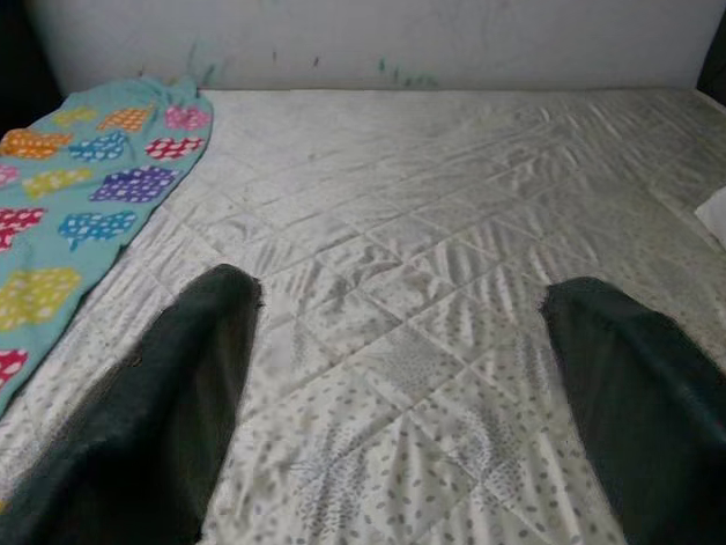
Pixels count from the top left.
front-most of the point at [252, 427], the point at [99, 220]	The point at [252, 427]
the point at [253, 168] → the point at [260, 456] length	25.2 inches
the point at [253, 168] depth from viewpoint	37.4 inches
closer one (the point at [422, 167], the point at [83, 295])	The point at [83, 295]
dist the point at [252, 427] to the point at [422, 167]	24.8 inches
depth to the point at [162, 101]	48.5 inches
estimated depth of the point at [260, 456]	18.0 inches
